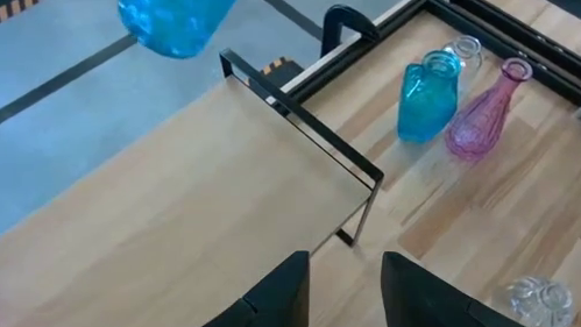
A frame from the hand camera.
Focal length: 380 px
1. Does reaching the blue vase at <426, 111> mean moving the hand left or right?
Right.
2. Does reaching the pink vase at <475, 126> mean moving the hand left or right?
Right.
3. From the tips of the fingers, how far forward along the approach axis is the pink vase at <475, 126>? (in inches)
Approx. 15.9 in.
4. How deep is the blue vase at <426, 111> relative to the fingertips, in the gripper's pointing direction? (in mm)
Approx. 390 mm.
